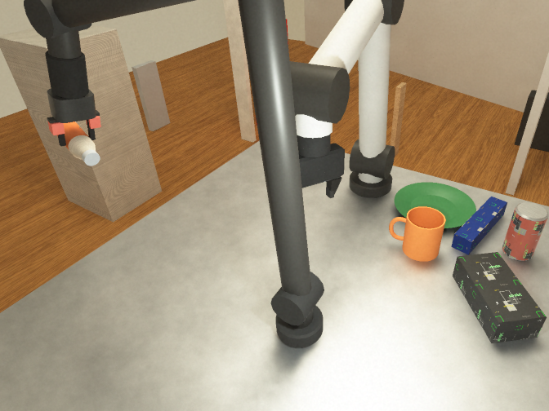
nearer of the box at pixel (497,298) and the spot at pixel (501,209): the box at pixel (497,298)
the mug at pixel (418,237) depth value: 893 mm
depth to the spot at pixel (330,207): 1121 mm
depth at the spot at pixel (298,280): 695 mm
